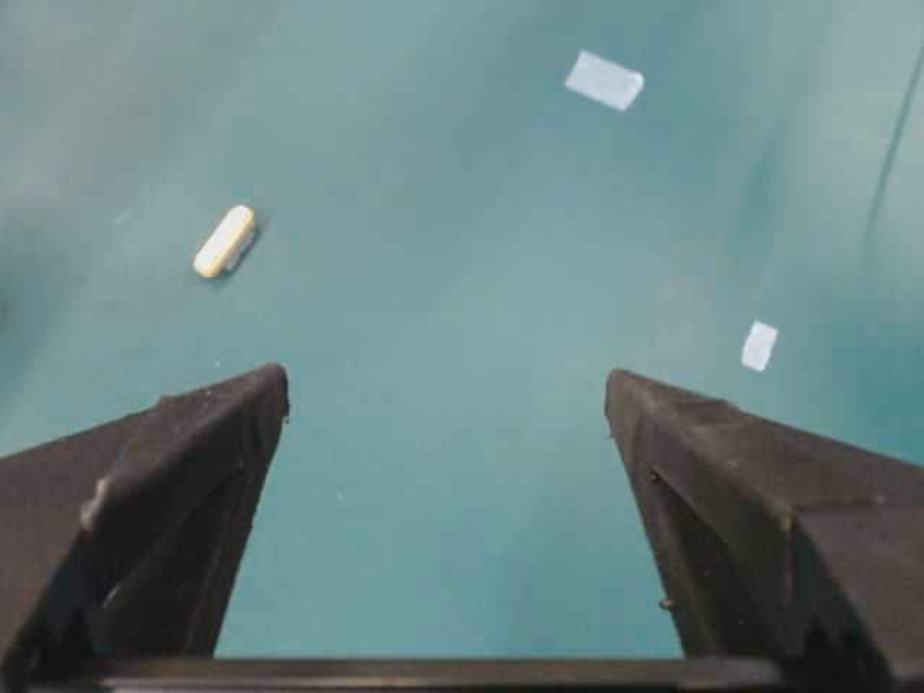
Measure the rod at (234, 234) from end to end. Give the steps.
True size ≈ 2.7 cm
Endpoints: (204, 277), (253, 210)
Apparent size = sqrt((253 - 204)^2 + (277 - 210)^2) = 83 px
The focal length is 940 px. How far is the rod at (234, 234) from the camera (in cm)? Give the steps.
Depth = focal length * true size / apparent size = 940 * 2.7 / 83 = 30.6 cm
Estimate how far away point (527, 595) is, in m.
0.295
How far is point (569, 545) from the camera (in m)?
0.302
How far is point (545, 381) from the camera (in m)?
0.315
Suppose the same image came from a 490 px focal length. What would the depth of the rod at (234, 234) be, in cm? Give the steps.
Depth = focal length * true size / apparent size = 490 * 2.7 / 83 = 15.9 cm
